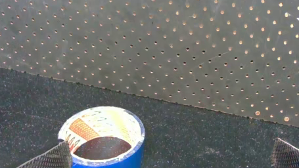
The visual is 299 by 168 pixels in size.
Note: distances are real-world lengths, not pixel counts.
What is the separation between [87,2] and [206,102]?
9.94 inches

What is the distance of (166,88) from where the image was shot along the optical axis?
37.4 centimetres

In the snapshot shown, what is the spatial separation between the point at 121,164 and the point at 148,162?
0.184 ft

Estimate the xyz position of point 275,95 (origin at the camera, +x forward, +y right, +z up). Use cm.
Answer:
(33.7, 20.9, -1.9)

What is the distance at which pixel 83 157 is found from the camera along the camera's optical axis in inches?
10.88

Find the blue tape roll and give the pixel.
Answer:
(104, 148)

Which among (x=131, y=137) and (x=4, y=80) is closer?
(x=131, y=137)

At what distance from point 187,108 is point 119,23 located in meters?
0.182

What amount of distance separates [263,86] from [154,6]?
0.216 meters

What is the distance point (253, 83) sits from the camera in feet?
1.102

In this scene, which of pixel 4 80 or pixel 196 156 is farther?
pixel 4 80

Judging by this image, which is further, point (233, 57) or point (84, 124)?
point (233, 57)

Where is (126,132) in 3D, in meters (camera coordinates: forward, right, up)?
(0.294, -0.030, -0.065)

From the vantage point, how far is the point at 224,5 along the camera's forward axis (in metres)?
0.294

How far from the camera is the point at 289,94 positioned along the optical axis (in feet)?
1.087

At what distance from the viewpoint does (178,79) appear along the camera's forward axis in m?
0.361

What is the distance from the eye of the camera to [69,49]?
0.379 m

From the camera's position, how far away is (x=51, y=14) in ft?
1.174
